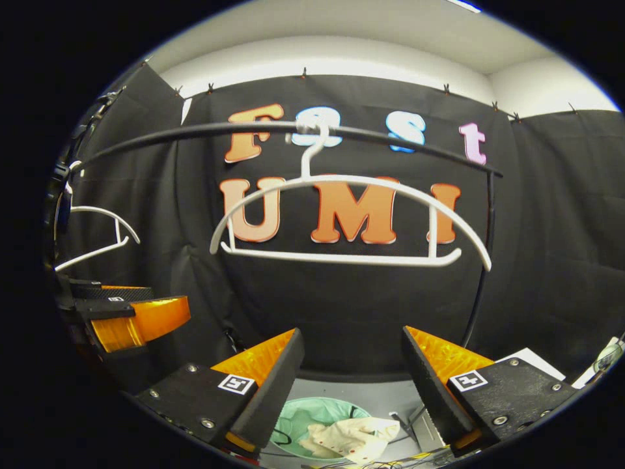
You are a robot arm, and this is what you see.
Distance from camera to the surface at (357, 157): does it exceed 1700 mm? No.
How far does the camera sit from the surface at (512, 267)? Approximately 79.6 cm.
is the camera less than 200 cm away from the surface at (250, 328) Yes.
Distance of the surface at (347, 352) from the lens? Approximately 99.8 cm.
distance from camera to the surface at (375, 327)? Approximately 93.8 cm.
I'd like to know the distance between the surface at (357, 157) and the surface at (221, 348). Approximately 152.3 cm.
